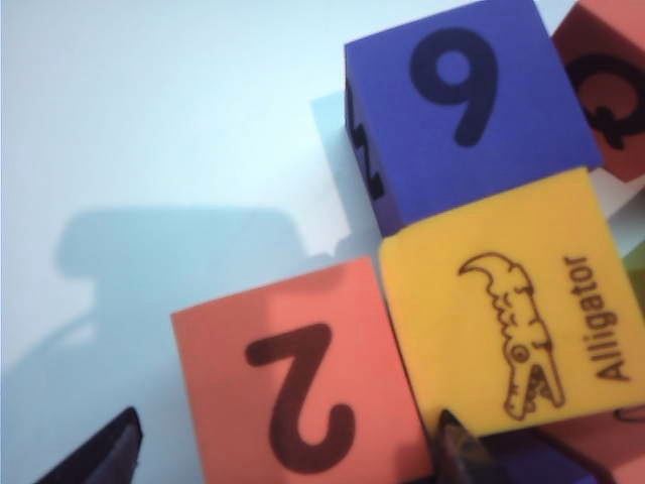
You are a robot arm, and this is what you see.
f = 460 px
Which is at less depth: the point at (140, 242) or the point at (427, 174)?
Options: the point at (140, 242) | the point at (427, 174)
the point at (427, 174)
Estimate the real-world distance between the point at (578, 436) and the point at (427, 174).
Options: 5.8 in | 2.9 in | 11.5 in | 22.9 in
2.9 in
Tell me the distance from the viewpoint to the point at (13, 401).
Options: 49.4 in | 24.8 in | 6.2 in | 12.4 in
6.2 in
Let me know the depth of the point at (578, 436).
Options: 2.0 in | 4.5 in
4.5 in
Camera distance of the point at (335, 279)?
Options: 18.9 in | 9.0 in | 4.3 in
4.3 in
